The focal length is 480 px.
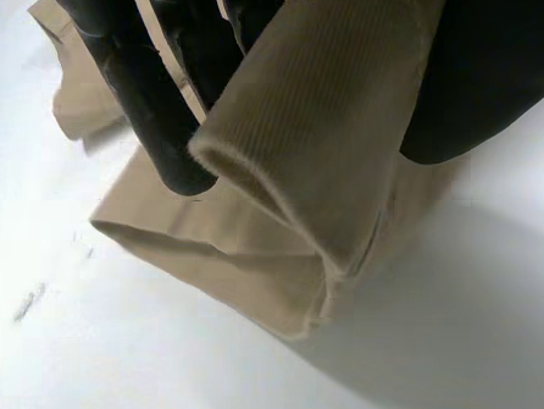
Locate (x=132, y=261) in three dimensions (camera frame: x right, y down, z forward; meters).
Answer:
(-0.074, 0.030, 0.263)

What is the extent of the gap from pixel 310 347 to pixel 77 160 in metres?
0.23

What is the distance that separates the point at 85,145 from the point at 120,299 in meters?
0.14

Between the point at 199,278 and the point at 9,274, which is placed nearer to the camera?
the point at 199,278

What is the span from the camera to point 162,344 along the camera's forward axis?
225 mm

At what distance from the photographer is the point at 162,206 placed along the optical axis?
265 mm

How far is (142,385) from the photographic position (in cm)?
22.2

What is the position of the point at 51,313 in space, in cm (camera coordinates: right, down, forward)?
(-12.2, 6.0, 28.0)

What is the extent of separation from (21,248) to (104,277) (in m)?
0.09

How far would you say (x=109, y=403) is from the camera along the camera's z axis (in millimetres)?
227

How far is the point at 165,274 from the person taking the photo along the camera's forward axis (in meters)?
0.25

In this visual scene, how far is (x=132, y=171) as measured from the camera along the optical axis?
0.29 metres

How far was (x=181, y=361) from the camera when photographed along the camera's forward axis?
0.22 m

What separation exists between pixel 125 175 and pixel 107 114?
0.213ft

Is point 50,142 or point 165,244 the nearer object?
point 165,244

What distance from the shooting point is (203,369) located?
0.21 metres

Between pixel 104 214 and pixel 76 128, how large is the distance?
0.10 m

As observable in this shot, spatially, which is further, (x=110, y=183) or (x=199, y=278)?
(x=110, y=183)

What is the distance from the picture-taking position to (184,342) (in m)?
0.22

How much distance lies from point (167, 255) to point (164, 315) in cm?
3.0

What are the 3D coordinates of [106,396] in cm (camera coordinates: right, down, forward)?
(-7.5, 8.8, 23.0)
